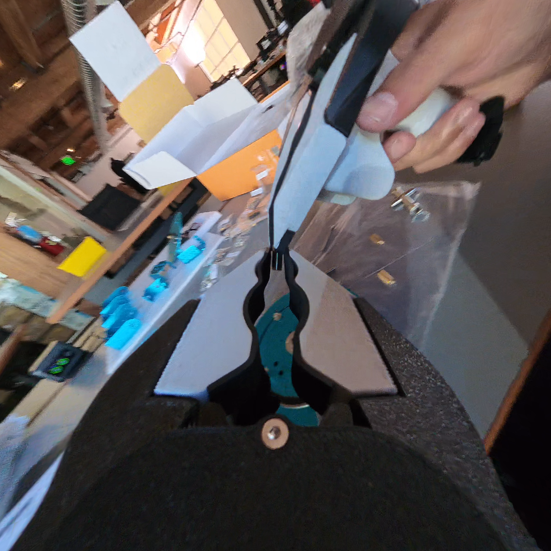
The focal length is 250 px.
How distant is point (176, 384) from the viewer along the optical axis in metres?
0.065

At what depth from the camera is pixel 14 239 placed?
1961 millimetres

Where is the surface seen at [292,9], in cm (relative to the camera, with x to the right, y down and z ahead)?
(22.1, -348.1, 319.0)

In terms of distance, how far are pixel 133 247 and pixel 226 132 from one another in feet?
3.056

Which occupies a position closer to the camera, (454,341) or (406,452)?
(406,452)

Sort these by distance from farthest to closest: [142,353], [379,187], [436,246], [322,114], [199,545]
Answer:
[436,246] > [379,187] > [322,114] > [142,353] > [199,545]

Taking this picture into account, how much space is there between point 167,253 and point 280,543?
674 millimetres

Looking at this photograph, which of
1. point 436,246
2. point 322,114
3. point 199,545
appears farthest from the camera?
point 436,246

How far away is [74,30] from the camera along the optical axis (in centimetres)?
359.8

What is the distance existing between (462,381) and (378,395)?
121mm

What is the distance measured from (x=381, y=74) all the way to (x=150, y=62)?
1.433m

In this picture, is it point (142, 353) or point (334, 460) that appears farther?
point (142, 353)

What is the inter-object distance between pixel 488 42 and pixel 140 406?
0.658ft

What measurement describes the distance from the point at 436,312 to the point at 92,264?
5.358ft

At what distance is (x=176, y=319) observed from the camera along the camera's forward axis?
0.086 m

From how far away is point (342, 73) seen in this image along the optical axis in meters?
0.103

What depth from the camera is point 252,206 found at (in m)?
0.492

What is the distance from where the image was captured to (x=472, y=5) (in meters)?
0.106

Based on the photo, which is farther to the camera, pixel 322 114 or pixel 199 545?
pixel 322 114

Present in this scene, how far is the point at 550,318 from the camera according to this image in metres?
0.137

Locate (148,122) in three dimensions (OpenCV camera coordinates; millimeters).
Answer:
(-590, -718, 1155)

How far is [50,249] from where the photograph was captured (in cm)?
217.4

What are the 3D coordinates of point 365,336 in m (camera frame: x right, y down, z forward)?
(0.029, 0.019, 0.079)
